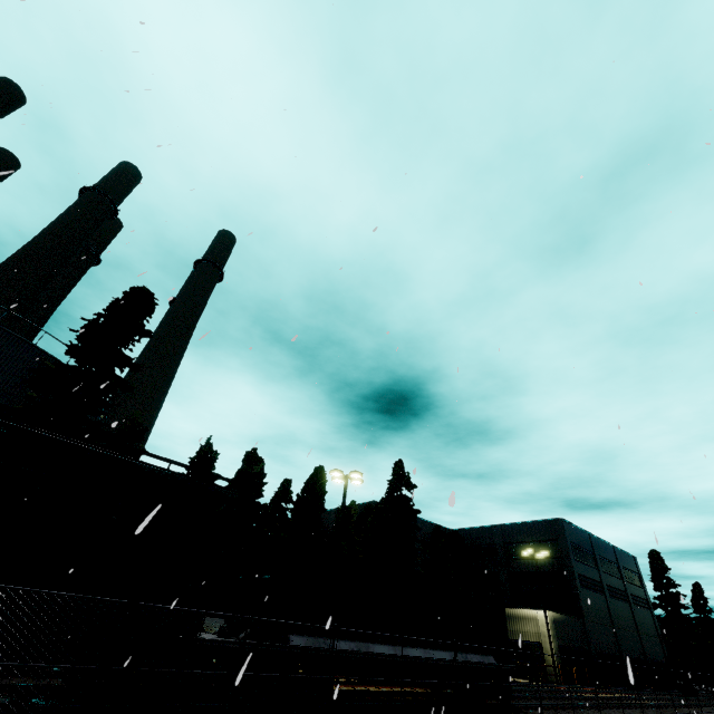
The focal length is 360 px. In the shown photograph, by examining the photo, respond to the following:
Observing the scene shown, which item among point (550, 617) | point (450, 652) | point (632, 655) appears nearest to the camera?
point (450, 652)

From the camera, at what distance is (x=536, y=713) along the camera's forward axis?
48.7 ft

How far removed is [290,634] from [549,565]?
43.4 m

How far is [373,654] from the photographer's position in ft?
37.6

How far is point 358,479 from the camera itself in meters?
23.5

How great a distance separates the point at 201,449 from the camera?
42719 millimetres

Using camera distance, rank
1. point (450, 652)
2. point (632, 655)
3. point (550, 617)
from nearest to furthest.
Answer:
point (450, 652), point (550, 617), point (632, 655)

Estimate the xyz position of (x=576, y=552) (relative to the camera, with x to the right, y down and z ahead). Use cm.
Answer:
(2635, 2353, 4291)

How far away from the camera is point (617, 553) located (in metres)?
50.6

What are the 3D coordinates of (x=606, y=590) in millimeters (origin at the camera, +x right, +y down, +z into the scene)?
(30360, 28458, 43469)

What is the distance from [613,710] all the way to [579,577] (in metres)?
25.9

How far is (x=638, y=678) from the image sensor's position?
3922 cm

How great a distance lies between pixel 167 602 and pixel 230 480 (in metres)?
3.29

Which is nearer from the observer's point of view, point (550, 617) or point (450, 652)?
point (450, 652)

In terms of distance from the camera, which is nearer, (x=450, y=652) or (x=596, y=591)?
(x=450, y=652)

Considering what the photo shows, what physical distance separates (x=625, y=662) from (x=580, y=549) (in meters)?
11.2

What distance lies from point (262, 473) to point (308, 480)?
5.23 meters

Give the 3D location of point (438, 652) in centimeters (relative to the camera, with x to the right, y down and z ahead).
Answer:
(305, 1098, 1329)

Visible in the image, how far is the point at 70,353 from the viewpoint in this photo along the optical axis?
18.8 meters

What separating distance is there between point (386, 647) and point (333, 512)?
134ft

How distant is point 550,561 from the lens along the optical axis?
4209 cm

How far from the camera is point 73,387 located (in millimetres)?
19797
